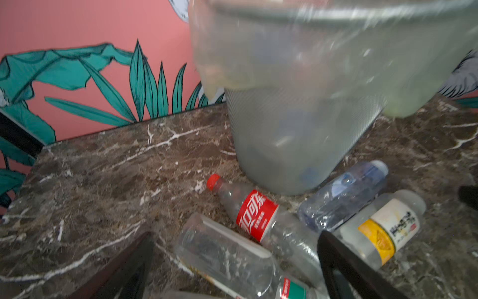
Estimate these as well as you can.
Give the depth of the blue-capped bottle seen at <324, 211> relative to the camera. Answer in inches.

10 in

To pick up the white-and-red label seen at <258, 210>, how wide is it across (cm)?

5 cm

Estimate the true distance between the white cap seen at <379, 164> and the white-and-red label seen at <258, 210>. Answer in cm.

24 cm

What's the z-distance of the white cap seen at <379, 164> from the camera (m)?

0.30 m

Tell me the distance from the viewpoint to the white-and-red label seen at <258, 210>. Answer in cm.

25 cm

